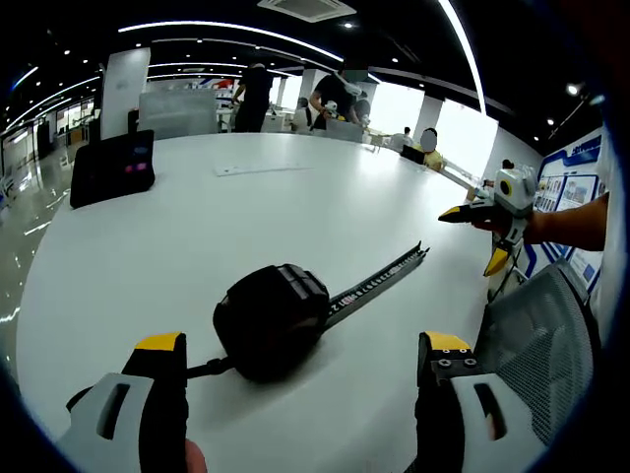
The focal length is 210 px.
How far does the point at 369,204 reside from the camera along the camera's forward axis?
48.6 centimetres

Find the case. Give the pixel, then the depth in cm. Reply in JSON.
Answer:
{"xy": [273, 317], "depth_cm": 11.2}

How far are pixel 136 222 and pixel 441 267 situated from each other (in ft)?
1.80

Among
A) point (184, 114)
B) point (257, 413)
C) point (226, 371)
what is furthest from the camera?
point (184, 114)

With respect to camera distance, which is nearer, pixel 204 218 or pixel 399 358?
pixel 399 358

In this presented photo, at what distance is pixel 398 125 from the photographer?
4.82 meters

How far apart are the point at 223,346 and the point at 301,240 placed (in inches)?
8.07

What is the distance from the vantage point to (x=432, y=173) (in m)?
1.34

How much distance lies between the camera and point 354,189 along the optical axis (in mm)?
547

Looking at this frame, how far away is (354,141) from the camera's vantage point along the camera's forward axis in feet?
5.14

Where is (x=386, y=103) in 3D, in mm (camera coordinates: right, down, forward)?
(2230, -3891, 4788)

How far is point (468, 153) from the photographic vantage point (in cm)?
369.6

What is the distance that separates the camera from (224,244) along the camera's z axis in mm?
268

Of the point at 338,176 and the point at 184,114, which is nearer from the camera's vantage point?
the point at 338,176

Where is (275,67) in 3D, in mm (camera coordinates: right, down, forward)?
(-1088, -5509, 4953)

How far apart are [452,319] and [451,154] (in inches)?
219.89

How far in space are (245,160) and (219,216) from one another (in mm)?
331

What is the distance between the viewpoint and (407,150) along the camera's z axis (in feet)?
5.57
